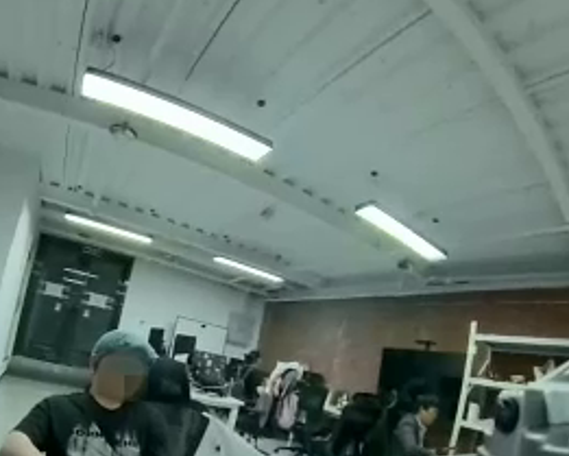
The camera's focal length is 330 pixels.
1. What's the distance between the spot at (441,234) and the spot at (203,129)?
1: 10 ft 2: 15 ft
1
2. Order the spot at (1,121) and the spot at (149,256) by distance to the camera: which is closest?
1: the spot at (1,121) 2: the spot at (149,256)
1
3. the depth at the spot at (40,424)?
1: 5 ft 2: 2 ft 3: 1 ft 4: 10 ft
2
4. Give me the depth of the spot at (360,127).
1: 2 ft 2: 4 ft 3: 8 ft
3
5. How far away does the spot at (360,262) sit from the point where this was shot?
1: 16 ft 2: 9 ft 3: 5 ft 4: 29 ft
1
